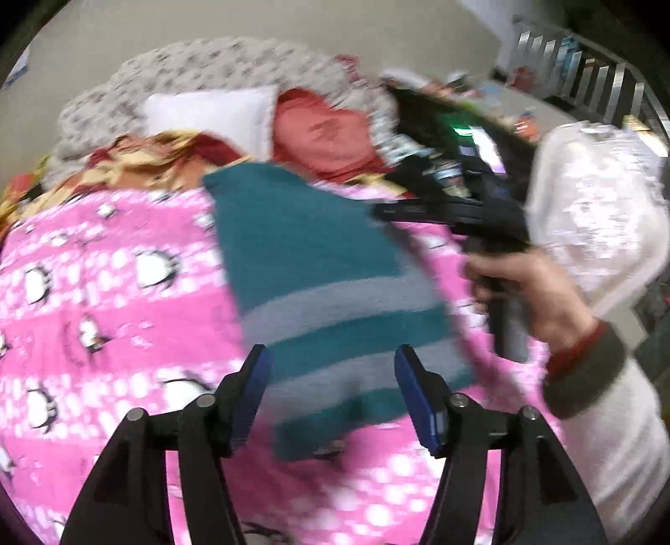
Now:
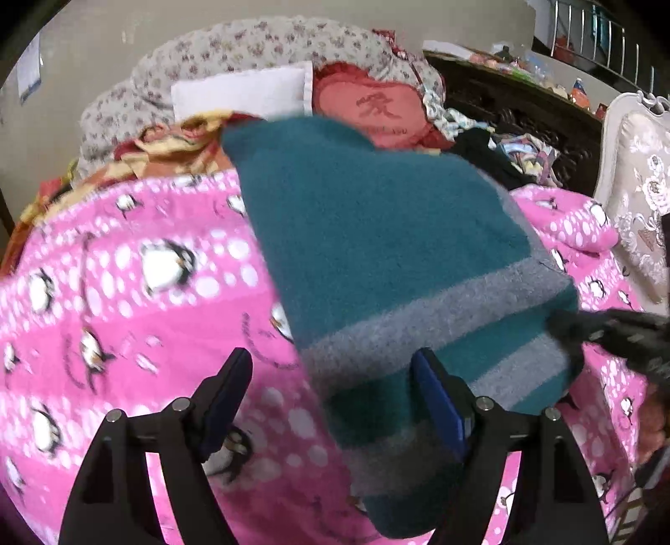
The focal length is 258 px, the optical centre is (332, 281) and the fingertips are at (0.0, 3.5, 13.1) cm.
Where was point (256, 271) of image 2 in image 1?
[226, 276]
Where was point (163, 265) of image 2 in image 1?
[155, 267]
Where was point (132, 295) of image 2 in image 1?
[127, 289]
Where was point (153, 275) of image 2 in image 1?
[144, 274]
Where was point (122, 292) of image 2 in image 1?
[117, 287]
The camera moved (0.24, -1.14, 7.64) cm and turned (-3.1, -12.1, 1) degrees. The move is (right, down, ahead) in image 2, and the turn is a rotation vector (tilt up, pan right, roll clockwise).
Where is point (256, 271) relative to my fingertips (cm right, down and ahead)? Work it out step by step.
In image 1: (226, 276)
Lens distortion: too large to triangulate
Depth ≈ 18.8 cm
Right of the camera ≈ -5.7 cm
Down from the camera ≈ -0.8 cm
Offset = (right, down, depth) - fingertips = (-5.7, -0.8, 18.8) - (0.0, 3.5, 13.1) = (-5.7, -4.3, 5.7) cm
Would closing now pinch that exact spot? no
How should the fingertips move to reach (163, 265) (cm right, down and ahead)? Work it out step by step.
In image 1: (155, 267)
Lens distortion: too large to triangulate
Depth ≈ 17.2 cm
Right of the camera ≈ -13.3 cm
Down from the camera ≈ -1.3 cm
Offset = (right, down, depth) - fingertips = (-13.3, -1.3, 17.2) - (0.0, 3.5, 13.1) = (-13.3, -4.8, 4.1) cm
Would closing now pinch that exact spot? no
